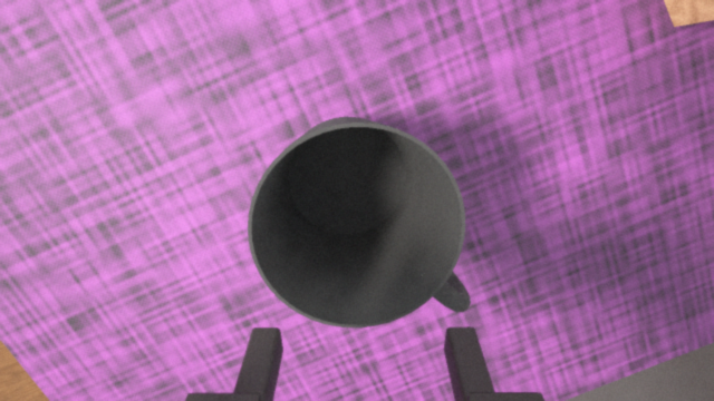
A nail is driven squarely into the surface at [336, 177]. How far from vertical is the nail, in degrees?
0°

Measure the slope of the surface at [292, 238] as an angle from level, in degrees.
87°

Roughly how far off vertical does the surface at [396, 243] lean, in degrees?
3°

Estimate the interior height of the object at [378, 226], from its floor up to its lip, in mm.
99 millimetres

